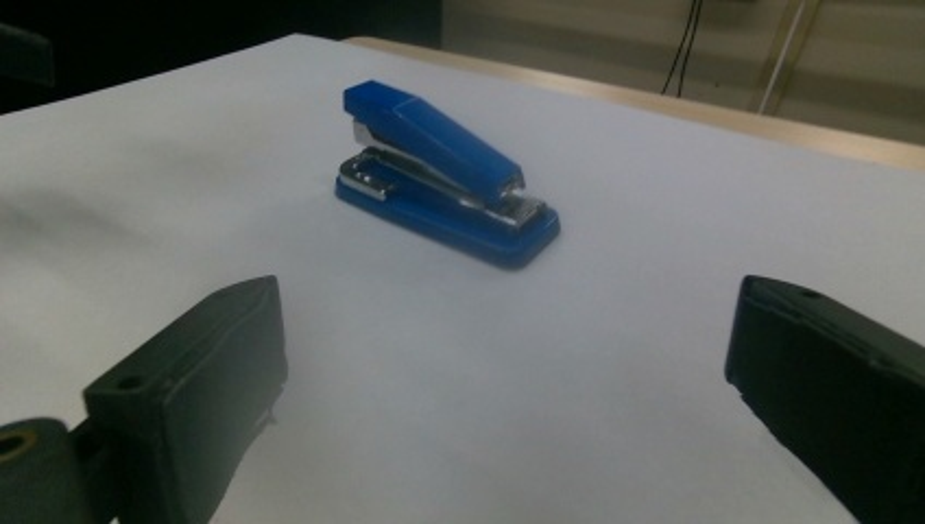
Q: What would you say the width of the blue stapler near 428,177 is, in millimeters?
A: 57 mm.
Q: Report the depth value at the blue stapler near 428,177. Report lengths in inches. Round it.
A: 10 in.
